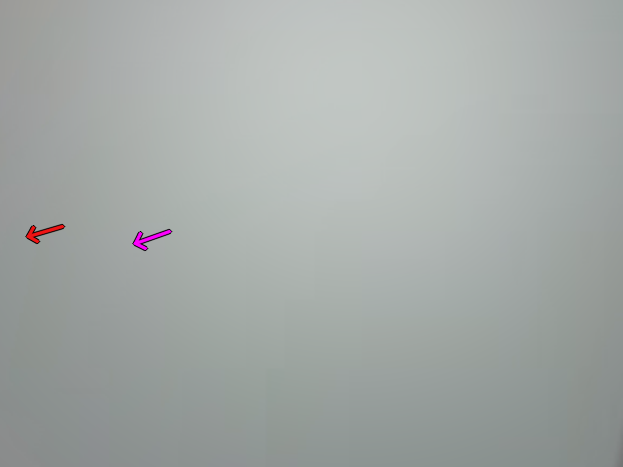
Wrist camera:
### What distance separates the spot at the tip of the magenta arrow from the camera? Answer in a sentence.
Its depth is about 401 mm.

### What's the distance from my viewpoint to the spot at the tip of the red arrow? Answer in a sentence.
I'd estimate 385 mm.

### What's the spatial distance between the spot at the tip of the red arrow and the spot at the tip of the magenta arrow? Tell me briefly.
Close to 34 mm.

